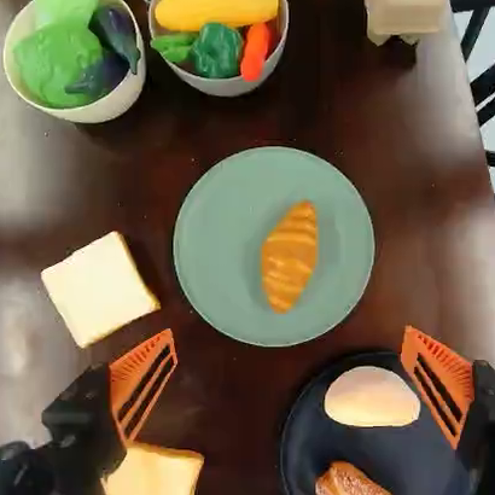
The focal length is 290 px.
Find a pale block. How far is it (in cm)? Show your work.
Pixel: (403, 3)
Edges: (366, 11), (445, 5)
Apparent size = √((445 - 366)² + (11 - 5)²) = 79 px
Real size ≈ 9.5 cm
Depth = focal length × real size / apparent size = 290 × 9.5 / 79 = 34.9 cm
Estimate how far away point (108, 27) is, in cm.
31.9
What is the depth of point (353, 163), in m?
0.394
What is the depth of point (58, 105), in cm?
33.2
